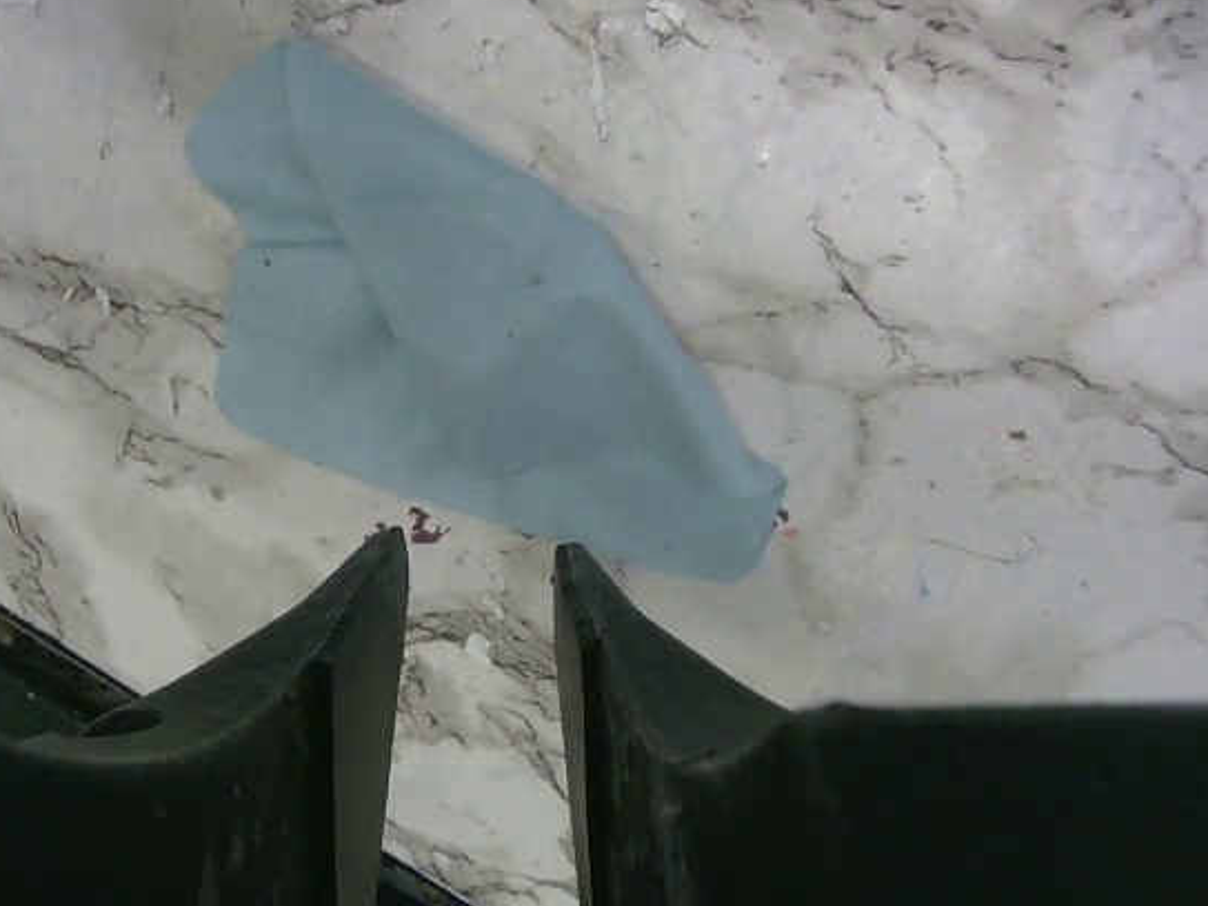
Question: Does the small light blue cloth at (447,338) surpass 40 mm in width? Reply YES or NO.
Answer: YES

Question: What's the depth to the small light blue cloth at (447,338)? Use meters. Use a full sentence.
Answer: From where the picture was taken, the small light blue cloth at (447,338) is about 0.20 m away.

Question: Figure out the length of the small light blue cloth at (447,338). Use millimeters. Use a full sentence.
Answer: The longest visible dimension of the small light blue cloth at (447,338) is 143 mm.

